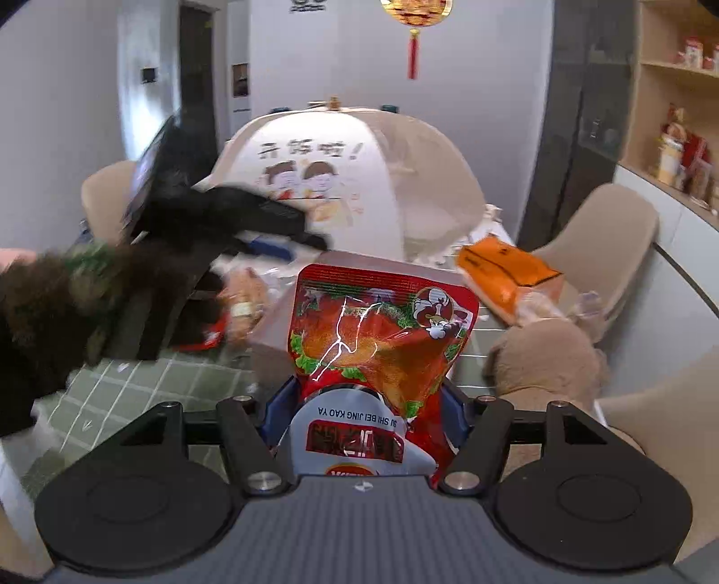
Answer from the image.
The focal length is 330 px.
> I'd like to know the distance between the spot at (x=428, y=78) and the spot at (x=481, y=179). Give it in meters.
Around 0.73m, point to point.
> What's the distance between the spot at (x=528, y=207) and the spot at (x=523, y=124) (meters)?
It's about 0.56m.
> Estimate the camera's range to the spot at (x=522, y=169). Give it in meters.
Its depth is about 1.87m.
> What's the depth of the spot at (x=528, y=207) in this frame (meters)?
Roughly 1.97m.
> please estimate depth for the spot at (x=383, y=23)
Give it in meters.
1.39m.
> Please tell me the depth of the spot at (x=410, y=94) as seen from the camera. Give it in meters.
It's roughly 1.66m from the lens.
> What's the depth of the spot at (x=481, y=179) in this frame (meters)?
About 1.96m.
